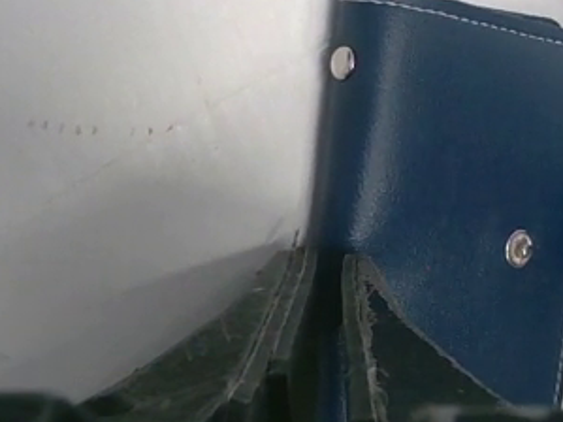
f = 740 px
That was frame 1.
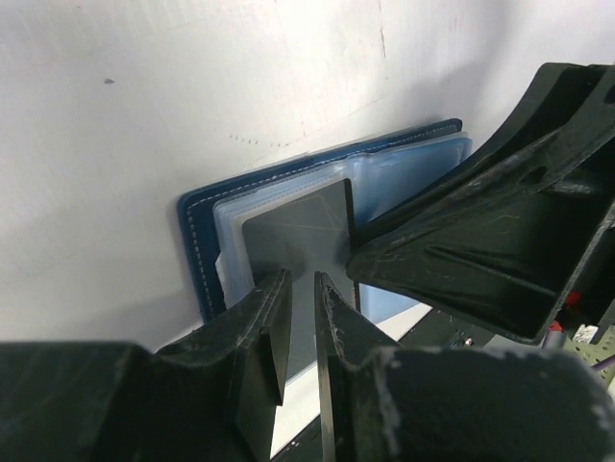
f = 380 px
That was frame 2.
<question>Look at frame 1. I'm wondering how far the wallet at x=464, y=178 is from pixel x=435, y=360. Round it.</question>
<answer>Around 3 in, point to point.</answer>
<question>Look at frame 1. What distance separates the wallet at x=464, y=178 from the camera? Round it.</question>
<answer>I'd say 6 in.</answer>
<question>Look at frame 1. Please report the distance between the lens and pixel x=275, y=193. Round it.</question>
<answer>Roughly 6 in.</answer>
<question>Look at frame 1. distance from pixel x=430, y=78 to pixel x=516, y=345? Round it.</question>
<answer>It's about 3 in.</answer>
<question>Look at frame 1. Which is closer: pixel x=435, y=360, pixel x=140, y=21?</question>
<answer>Pixel x=435, y=360 is the nearer one.</answer>
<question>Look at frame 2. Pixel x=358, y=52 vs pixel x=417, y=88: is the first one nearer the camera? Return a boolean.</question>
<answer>true</answer>
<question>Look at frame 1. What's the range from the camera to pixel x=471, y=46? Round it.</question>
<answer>About 6 in from the camera.</answer>
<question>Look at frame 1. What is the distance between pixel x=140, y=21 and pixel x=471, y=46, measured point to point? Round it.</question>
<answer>The distance is about 3 in.</answer>
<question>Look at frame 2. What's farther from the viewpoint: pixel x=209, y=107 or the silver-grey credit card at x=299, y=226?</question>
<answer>The silver-grey credit card at x=299, y=226.</answer>
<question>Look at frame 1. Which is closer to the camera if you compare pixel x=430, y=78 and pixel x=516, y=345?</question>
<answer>Pixel x=430, y=78, I think.</answer>
